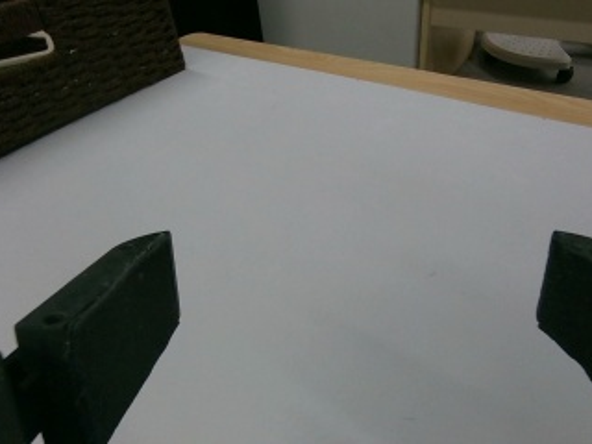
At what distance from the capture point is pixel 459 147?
1.110 ft

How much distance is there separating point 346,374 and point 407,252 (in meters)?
0.093

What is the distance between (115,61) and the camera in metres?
0.474

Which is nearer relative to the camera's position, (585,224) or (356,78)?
(585,224)

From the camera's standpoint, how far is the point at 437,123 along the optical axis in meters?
0.371

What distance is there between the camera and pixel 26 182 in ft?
1.264

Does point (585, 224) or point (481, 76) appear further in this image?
point (481, 76)

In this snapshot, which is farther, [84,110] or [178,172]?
[84,110]

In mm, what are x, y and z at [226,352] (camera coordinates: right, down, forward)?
(-38, 72, 225)

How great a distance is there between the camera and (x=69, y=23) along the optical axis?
1.389 ft

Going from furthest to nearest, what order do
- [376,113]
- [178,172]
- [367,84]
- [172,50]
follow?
[172,50], [367,84], [376,113], [178,172]

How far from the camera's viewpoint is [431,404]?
0.618ft

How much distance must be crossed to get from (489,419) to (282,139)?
0.932 ft

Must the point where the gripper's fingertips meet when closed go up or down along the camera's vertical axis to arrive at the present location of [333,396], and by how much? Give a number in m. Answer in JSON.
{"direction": "down", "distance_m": 0.080}

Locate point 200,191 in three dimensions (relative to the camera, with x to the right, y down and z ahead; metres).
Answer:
(-0.078, -0.025, 0.339)

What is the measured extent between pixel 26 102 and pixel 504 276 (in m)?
0.465

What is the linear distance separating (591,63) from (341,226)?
2020 millimetres

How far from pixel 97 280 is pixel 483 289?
8.53 inches

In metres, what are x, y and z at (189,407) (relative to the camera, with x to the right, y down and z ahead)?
(-0.053, 0.094, 0.205)

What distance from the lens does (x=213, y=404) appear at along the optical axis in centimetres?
20.5

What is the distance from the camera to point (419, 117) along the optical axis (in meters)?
0.382

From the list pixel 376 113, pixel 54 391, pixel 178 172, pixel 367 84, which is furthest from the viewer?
pixel 367 84

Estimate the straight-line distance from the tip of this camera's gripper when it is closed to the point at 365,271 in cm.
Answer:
14.6

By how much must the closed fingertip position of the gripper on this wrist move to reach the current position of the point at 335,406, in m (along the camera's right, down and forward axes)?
(0.004, 0.083, 0.083)

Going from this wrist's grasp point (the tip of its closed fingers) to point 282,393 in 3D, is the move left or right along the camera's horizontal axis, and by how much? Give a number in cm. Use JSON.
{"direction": "left", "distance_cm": 2.3}

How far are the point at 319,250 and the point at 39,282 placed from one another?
193mm

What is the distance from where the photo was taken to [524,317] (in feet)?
0.701
